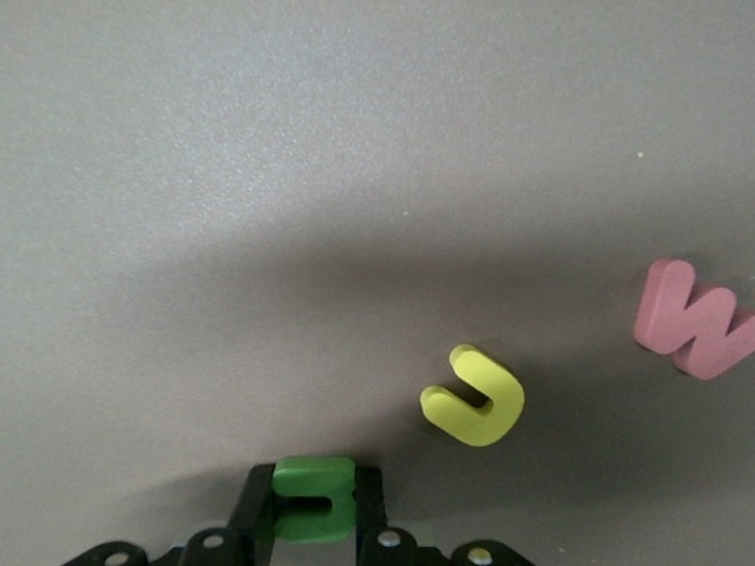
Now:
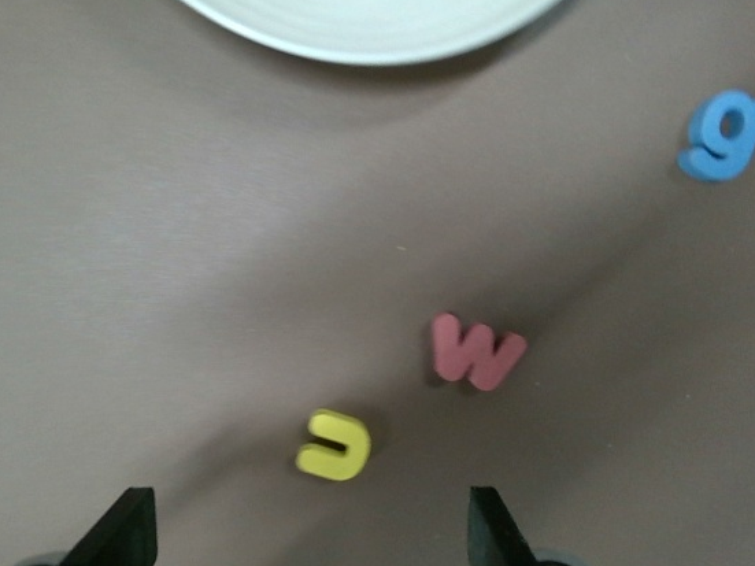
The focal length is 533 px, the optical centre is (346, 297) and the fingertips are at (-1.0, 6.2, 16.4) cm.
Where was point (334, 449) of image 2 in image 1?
[469, 403]
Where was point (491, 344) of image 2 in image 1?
[728, 319]
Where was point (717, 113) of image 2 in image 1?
out of view
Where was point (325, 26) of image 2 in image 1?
out of view
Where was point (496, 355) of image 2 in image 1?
[729, 335]
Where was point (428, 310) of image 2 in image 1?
[651, 251]
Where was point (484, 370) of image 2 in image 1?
[707, 351]
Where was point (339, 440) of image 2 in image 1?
[482, 391]
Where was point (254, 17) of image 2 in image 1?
out of view
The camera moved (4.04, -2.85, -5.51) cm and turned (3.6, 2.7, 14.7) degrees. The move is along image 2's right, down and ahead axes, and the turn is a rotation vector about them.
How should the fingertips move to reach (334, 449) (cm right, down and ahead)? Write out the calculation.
In image 1: (469, 403)
Lens distortion: small
Corrected for the turn = (469, 403) rotated by (-3.6, -2.7, -14.7) degrees = (472, 405)
Disparity in x = 472 - 334 = 138 px
Pixels from centre = 472 - 346 = 126 px
Depth = (focal length * move right - pixels from centre * move ahead) / disparity = (533 * 4.04 - 126 * (-5.51)) / 138 = (2153.32 - (-694.26)) / 138 = 2847.58 / 138 = 20.6 cm
Right of the camera = (x - centre x) * depth / focal length = (334 - 346) * 20.6 / 533 = -0.5 cm
Down from the camera = (y - centre y) * depth / focal length = (449 - 297) * 20.6 / 533 = 5.9 cm
Offset = (right, down, depth) - fingertips = (-0.5, 5.9, 20.6) - (-1.0, 6.2, 16.4) = (0.5, -0.3, 4.2) cm
Is that point where the fingertips would close? no
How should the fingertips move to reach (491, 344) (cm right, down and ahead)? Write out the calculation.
In image 1: (728, 319)
Lens distortion: small
Corrected for the turn = (728, 319) rotated by (-3.6, -2.7, -14.7) degrees = (689, 260)
Disparity in x = 689 - 491 = 198 px
Pixels from centre = 689 - 346 = 343 px
Depth = (focal length * move right - pixels from centre * move ahead) / disparity = (533 * 4.04 - 343 * (-5.51)) / 198 = (2153.32 - (-1889.93)) / 198 = 4043.25 / 198 = 20.4 cm
Right of the camera = (x - centre x) * depth / focal length = (491 - 346) * 20.4 / 533 = 5.5 cm
Down from the camera = (y - centre y) * depth / focal length = (344 - 297) * 20.4 / 533 = 1.8 cm
Offset = (right, down, depth) - fingertips = (5.5, 1.8, 20.4) - (-1.0, 6.2, 16.4) = (6.5, -4.4, 4.0) cm
Is that point where the fingertips would close? no
